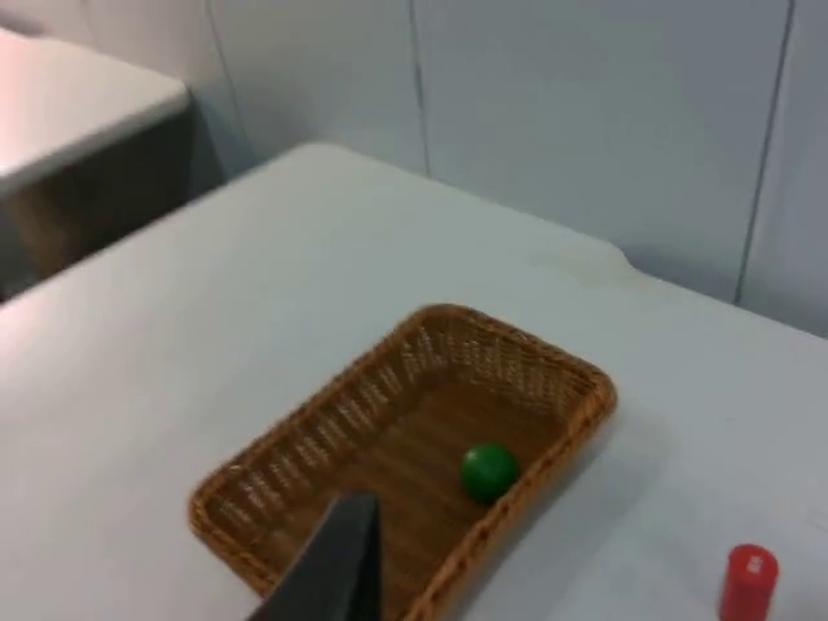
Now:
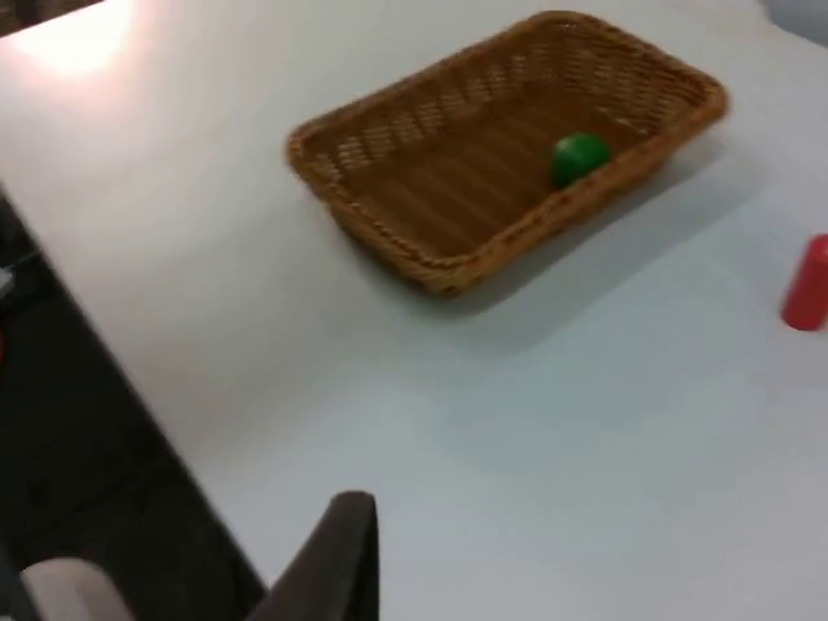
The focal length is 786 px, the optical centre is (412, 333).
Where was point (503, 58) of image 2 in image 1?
[394, 359]
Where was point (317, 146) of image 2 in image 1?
[223, 496]
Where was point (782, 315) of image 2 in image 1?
[721, 617]
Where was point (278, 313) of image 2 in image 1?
out of view
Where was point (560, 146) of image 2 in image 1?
[468, 457]
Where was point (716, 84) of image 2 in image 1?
[598, 373]
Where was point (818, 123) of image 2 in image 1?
[699, 375]
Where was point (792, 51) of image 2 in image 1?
[658, 296]
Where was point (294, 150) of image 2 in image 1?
[198, 518]
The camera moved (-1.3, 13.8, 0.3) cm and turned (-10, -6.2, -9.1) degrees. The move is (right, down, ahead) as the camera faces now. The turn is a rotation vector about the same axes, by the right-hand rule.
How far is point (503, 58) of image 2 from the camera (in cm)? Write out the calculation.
In image 1: (394, 359)
Lens distortion: small
Without the rotation = (394, 359) rotated by (10, 6.2, 9.1) degrees = (486, 225)
Parallax in y = 225 - 58 = 167 px
Pixels from centre = 225 - 333 = -108 px
Depth = (focal length · move down - pixels from centre · move ahead) / parallax = (786 · 13.8 - (-108) · 0.3) / 167 = (10846.8 - (-32.4)) / 167 = 10879.2 / 167 = 65.1 cm
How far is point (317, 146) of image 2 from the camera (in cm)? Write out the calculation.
In image 1: (223, 496)
Lens distortion: small
Without the rotation = (223, 496) rotated by (10, 6.2, 9.1) degrees = (302, 331)
Parallax in y = 331 - 146 = 185 px
Pixels from centre = 331 - 333 = -2 px
Depth = (focal length · move down - pixels from centre · move ahead) / parallax = (786 · 13.8 - (-2) · 0.3) / 185 = (10846.8 - (-0.6)) / 185 = 10847.4 / 185 = 58.6 cm
